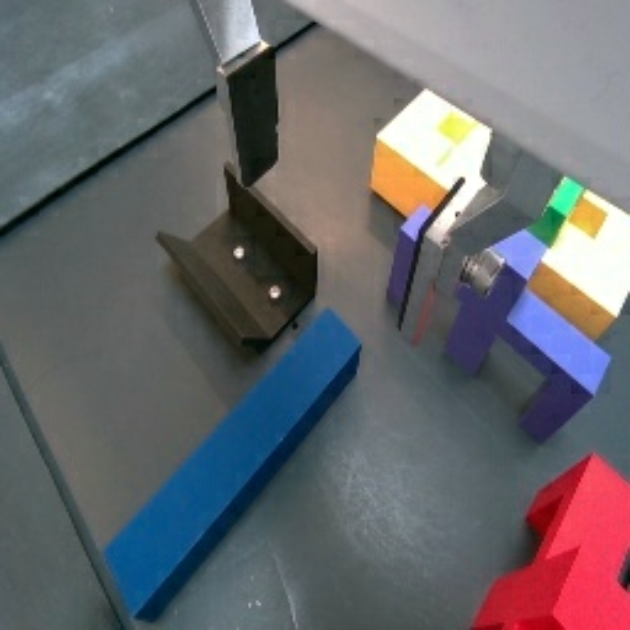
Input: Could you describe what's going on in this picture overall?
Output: A robot gripper is positioned above a dark grey surface with several colourful pieces on it. There is a long blue bar, a black bracket with screws, a red notched piece, and a group of purple, green and yellow-orange pieces. The metal fingers of the gripper reach in from the top and right of the view.
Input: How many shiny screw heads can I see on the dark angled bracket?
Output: Two screw heads.
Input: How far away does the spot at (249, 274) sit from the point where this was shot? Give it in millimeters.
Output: 359
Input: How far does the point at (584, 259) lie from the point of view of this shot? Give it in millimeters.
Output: 306
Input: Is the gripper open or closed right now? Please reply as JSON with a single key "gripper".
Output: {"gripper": "open"}
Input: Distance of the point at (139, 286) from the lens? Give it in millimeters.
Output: 362
